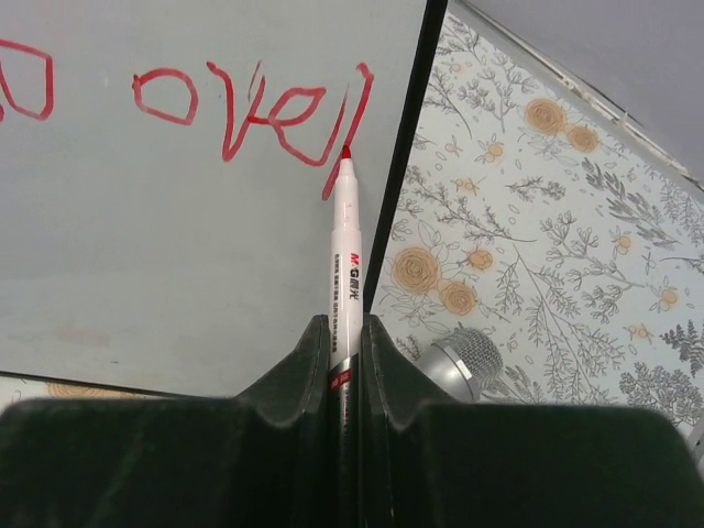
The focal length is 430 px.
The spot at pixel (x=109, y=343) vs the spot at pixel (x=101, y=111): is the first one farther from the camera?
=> Yes.
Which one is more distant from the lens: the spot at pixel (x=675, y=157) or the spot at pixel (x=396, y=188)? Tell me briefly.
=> My answer is the spot at pixel (x=675, y=157).
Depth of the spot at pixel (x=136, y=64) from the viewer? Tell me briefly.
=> Close to 14.2 centimetres.
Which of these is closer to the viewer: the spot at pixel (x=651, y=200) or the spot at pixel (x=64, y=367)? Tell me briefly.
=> The spot at pixel (x=64, y=367) is closer to the camera.
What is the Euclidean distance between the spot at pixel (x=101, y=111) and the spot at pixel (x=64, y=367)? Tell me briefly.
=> It's about 21.5 centimetres.
